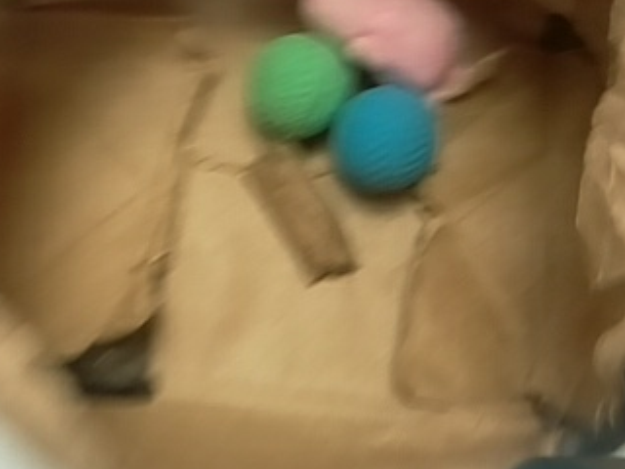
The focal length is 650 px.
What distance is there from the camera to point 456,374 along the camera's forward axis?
260mm

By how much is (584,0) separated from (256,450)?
180 mm

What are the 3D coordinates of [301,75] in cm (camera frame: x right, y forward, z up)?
(-0.4, 24.8, 5.9)

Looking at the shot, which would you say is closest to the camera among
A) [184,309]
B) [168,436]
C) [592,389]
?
[592,389]

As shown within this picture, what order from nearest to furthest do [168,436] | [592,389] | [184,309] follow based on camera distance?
[592,389], [168,436], [184,309]

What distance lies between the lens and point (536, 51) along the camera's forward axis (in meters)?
0.28

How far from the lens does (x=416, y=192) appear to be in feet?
0.90

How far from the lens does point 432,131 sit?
25.2cm

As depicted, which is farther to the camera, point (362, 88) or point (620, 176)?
point (362, 88)

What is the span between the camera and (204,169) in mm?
274

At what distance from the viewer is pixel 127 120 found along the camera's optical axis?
0.899 feet

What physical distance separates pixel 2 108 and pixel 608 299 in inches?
9.60

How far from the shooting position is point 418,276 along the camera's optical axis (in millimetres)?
269

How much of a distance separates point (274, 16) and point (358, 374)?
0.16 meters

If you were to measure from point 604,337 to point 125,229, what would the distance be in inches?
7.08

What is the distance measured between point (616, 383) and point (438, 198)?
0.13 meters

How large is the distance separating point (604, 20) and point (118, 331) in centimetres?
19.8

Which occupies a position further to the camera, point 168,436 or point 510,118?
point 510,118

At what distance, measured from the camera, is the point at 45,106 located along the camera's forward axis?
27.3cm

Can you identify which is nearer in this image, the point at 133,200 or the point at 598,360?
the point at 598,360

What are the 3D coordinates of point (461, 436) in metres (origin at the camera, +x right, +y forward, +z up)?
(0.057, 0.245, -0.075)

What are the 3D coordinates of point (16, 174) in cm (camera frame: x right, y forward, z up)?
(-12.7, 26.7, 2.7)

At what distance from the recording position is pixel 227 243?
0.885 feet
